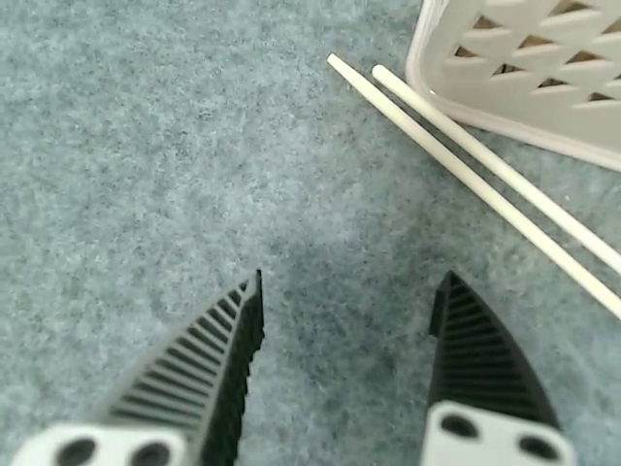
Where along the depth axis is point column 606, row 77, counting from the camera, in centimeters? It's roughly 13.2 centimeters from the lens.
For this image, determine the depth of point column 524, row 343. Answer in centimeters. Maybe 16.2 centimeters.
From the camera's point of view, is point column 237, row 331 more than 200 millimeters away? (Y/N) N
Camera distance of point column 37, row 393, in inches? 5.9 inches, roughly.
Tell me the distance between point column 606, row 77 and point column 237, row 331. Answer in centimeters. 13.1 centimeters
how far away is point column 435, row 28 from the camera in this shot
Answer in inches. 6.3 inches, roughly.
